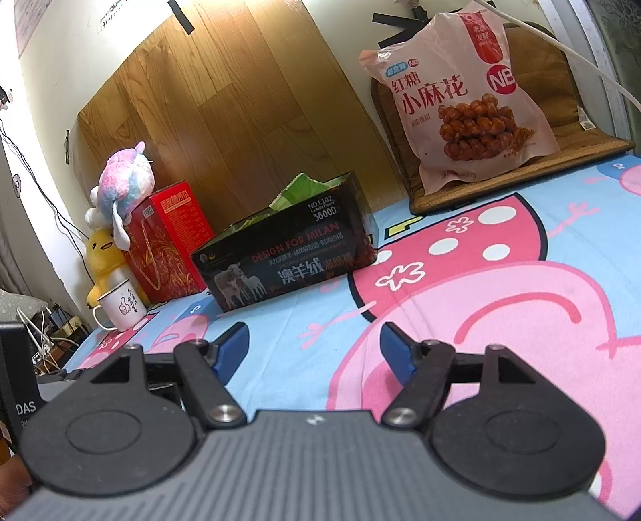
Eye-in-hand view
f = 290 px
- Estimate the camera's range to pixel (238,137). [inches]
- about 20.3 in
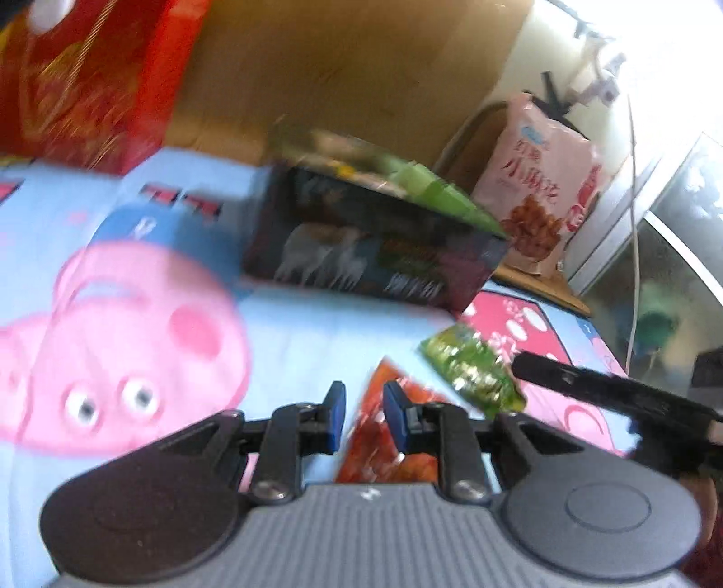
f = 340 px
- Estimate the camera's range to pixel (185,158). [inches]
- about 12.0 in
